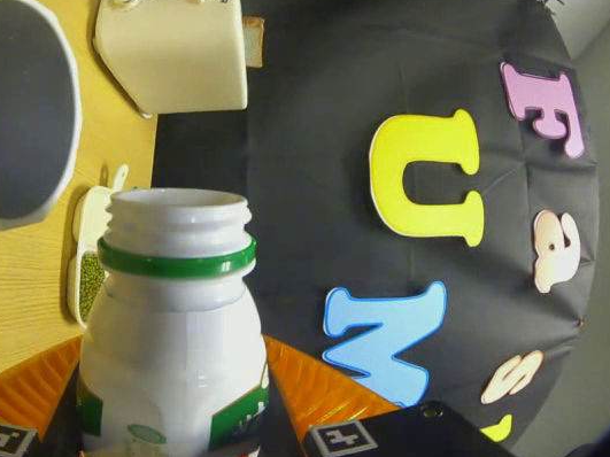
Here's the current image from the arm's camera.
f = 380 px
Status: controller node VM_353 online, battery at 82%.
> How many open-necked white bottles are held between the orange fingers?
One
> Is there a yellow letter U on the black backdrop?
Yes
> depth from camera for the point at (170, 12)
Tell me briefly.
The z-distance from the camera to the point at (170, 12) is 30.3 cm.
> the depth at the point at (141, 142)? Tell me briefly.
From where the picture was taken, the point at (141, 142) is about 53.6 cm away.
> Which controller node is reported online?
VM_353
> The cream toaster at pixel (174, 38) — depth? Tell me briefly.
From the lens, the cream toaster at pixel (174, 38) is about 31.6 cm away.
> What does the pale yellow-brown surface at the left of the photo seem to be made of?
Wood
